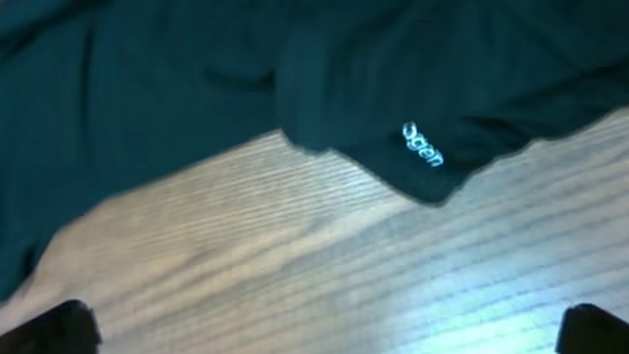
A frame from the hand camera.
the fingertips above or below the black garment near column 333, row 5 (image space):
below
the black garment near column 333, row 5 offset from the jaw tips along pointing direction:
17.0 cm
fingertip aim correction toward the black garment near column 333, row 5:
right: 0.2 cm and up: 3.3 cm
